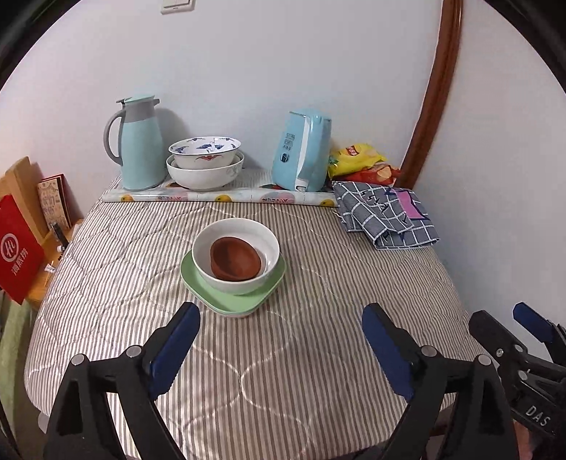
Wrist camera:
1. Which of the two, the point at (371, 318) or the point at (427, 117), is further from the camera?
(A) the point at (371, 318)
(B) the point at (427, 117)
B
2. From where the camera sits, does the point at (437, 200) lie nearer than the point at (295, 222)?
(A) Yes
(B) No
B
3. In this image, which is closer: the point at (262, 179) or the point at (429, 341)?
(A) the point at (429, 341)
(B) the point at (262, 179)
A
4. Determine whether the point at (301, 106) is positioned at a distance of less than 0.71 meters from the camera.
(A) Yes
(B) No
A
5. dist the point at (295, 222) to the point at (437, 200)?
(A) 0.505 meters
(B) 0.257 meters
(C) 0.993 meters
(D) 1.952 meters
A
